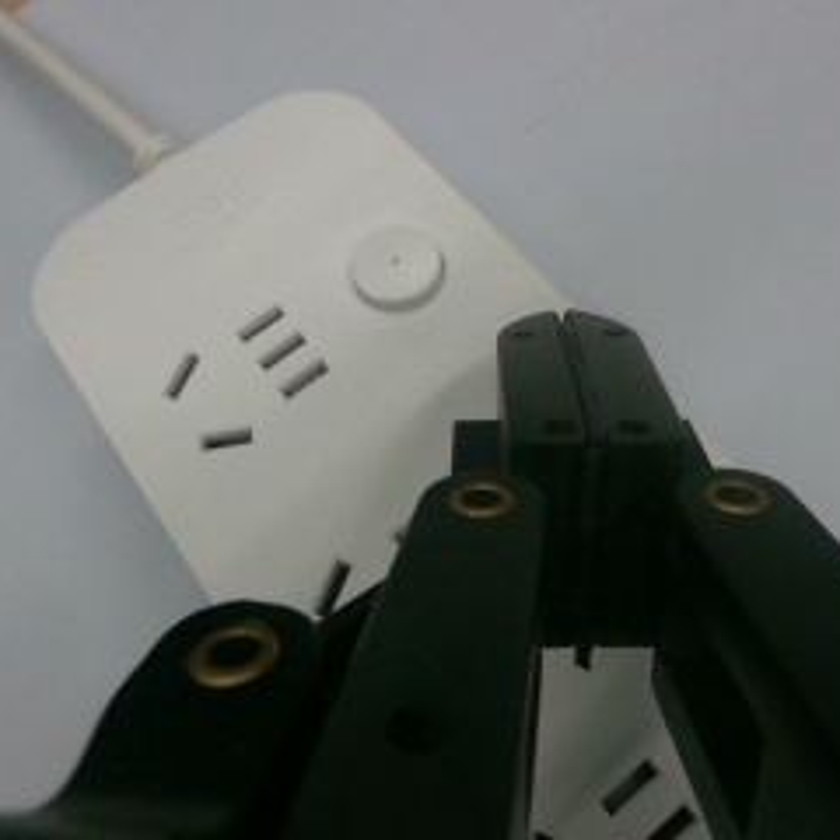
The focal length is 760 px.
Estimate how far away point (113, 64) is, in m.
0.186
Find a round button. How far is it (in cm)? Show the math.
Location: (393, 260)
Edges: (351, 269), (442, 269)
Size in the image = 442 - 351 = 91 px
Actual size ~ 1.4 cm
Distance from the camera = focal length * actual size / size in the image = 760 * 1.4 / 91 = 11.7 cm
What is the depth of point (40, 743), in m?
0.127
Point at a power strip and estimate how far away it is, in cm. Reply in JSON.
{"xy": [281, 295], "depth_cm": 12.1}
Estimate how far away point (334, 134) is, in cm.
13.3
